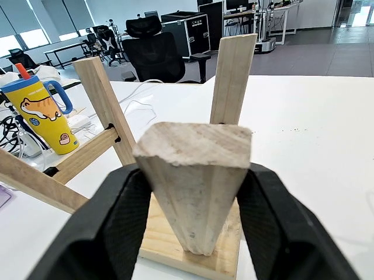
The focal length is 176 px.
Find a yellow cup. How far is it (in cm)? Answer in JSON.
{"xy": [42, 113], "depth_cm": 45.3}
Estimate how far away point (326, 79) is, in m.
0.592
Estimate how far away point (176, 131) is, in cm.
7.5
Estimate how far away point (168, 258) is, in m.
0.210
